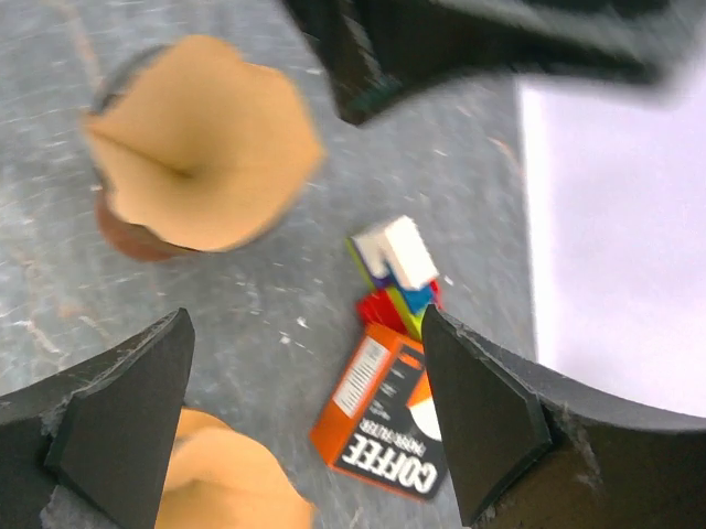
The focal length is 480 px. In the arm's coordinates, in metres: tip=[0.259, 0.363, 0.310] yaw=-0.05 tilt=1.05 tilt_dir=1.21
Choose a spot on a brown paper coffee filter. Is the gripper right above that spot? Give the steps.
Brown paper coffee filter: at (205, 146)
Spot straight below the gripper: (148, 312)
Error right in the image ≈ 0.006 m
Error up in the image ≈ 0.102 m
Image right, in the arm's axes = (cos(yaw), sin(yaw)) = (cos(-0.05), sin(-0.05)) = (0.999, -0.050)
Image up, in the arm's axes = (-sin(yaw), cos(yaw)) = (0.050, 0.999)
Move = error right · image right + error up · image up = 0.006 · (0.999, -0.050) + 0.102 · (0.050, 0.999) = (0.011, 0.102) m
New position = tip + move = (0.259, 0.363) + (0.011, 0.102) = (0.270, 0.465) m
Length of the move = √(0.011² + 0.102²) = 0.103 m
Lined up (within 0.02 m)? 0.103 ≥ 0.02, so no
